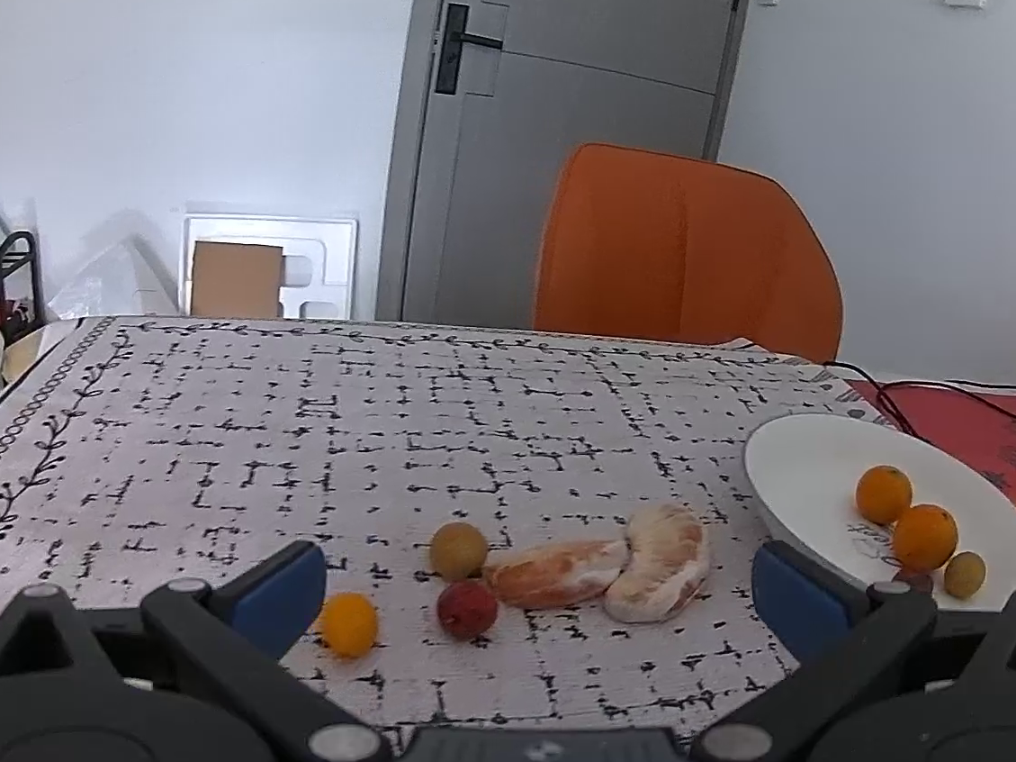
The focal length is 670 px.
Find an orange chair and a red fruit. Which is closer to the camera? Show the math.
Orange chair: pixel (685, 256), depth ≈ 89.0 cm
Red fruit: pixel (466, 609), depth ≈ 25.7 cm
Compare the depths: 25.7 < 89.0
Closer to the camera: red fruit
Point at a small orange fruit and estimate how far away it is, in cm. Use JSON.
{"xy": [349, 622], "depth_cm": 24.0}
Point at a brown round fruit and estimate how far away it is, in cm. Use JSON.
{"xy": [460, 550], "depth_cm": 28.9}
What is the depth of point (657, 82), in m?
1.658
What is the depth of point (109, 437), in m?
0.333
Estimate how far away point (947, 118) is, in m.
0.971
